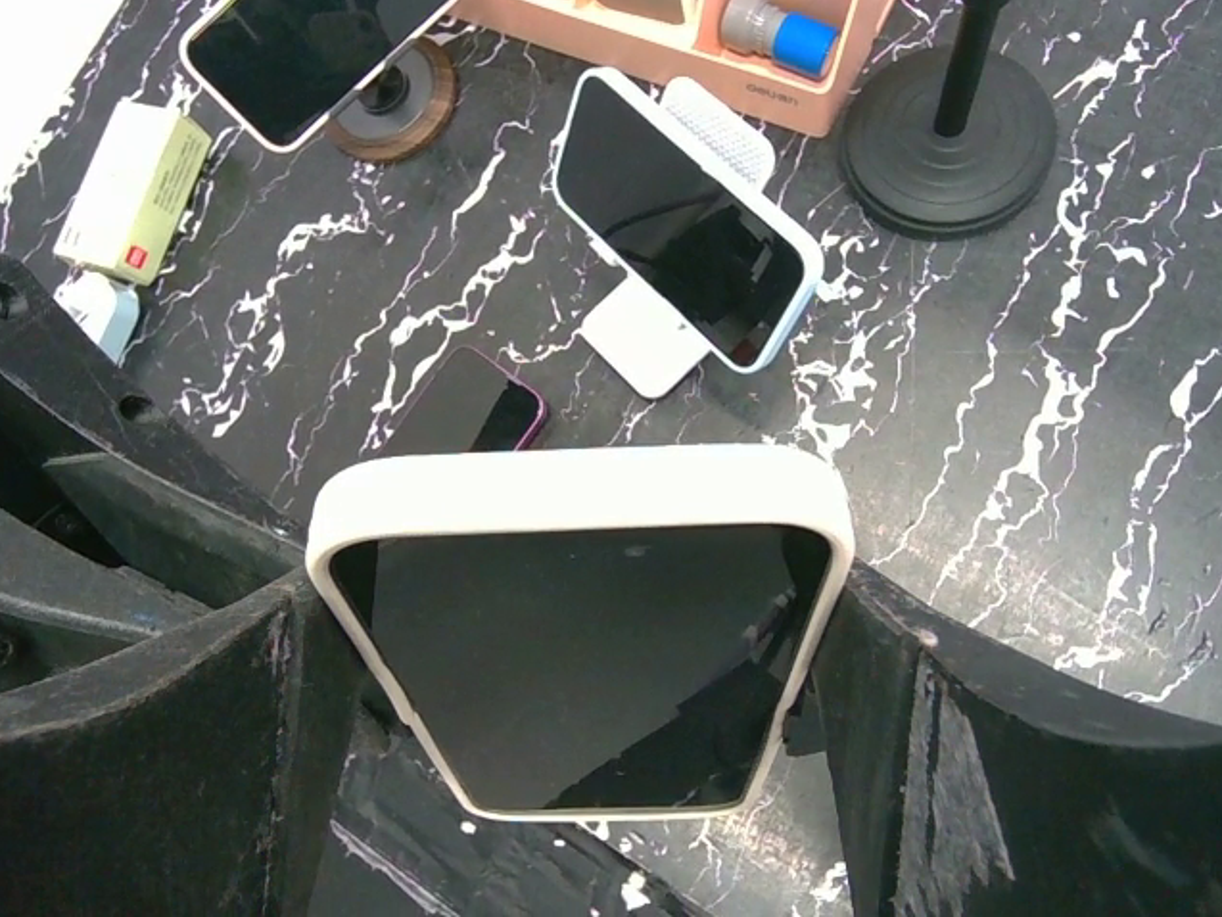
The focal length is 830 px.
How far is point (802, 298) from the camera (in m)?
0.350
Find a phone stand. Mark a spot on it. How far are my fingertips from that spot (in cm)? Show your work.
Where the fingertips would meet: pixel (590, 563), depth ≈ 14.9 cm
Phone stand: pixel (392, 119), depth ≈ 53.0 cm
Ahead = object depth - fingertip depth = 53.0 - 14.9 = 38.1 cm
Right of the fingertips ≈ -14.7 cm
Down from the fingertips ≈ -23.9 cm
Straight-line distance = √(ahead² + right² + down²) = √(38.1² + (-14.7)² + (-23.9)²) = 47.3 cm
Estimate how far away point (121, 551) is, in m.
0.181
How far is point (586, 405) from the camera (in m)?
0.474
